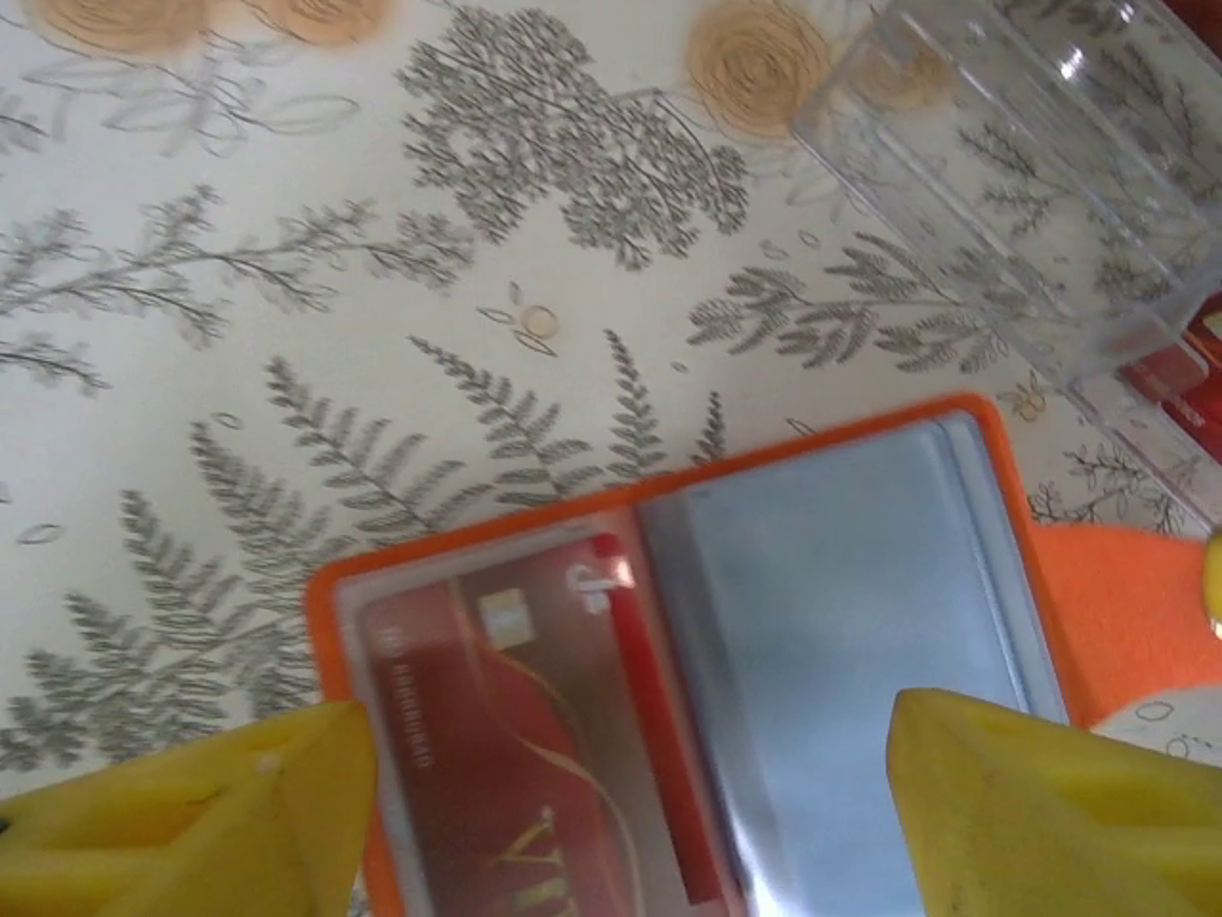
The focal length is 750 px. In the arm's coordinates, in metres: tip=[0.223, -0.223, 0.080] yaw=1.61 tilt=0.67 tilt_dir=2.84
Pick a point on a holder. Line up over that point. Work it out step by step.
Holder: at (841, 612)
Spot straight below the gripper: (550, 677)
Error right in the picture ≈ 0.058 m
Error up in the picture ≈ 0.012 m
Picture right, in the arm's axes = (cos(yaw), sin(yaw)) = (cos(1.61), sin(1.61)) = (-0.039, 0.999)
Picture up, in the arm's axes = (-sin(yaw), cos(yaw)) = (-0.999, -0.039)
Move = error right · picture right + error up · picture up = 0.058 · (-0.039, 0.999) + 0.012 · (-0.999, -0.039) = (-0.014, 0.057) m
New position = tip + move = (0.223, -0.223) + (-0.014, 0.057) = (0.209, -0.166) m
Distance to move = √((-0.014)² + 0.057²) = 0.059 m
Already lined up (within 0.02 m)? 0.059 ≥ 0.02, so no
